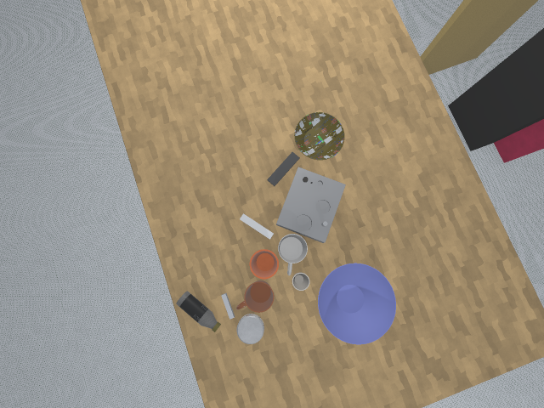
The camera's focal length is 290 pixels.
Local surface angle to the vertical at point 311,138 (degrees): 90
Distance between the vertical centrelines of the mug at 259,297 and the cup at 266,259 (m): 0.097
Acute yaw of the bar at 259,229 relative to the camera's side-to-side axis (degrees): 33
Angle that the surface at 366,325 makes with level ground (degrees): 44
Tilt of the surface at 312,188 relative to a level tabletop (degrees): 1
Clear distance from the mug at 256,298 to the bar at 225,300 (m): 0.034
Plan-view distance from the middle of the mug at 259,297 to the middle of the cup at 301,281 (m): 0.133
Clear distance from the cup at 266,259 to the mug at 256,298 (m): 0.011
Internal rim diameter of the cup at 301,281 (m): 0.049
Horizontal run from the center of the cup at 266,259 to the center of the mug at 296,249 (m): 0.097
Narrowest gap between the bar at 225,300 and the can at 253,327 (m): 0.020
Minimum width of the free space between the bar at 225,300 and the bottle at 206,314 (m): 0.030
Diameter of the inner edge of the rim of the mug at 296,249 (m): 0.086
